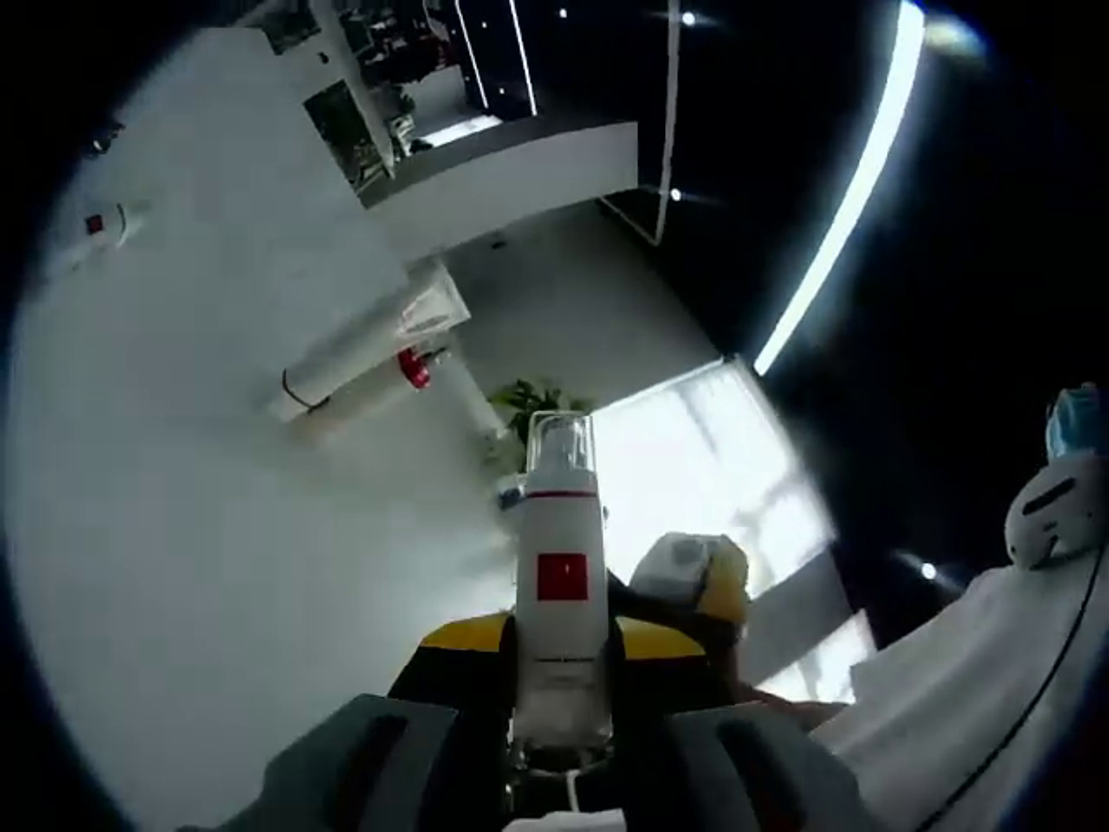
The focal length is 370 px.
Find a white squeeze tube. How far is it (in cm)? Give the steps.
Position in the image: (560, 567)
Edges: (517, 579), (605, 579)
Size in pixels = 605 − 517 = 88 px
True size ≈ 2.7 cm
Distance from the camera = focal length × true size ÷ size in pixels = 370 × 2.7 ÷ 88 = 11.4 cm
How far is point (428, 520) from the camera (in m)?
0.487
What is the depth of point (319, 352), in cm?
22.2
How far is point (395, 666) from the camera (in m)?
0.255
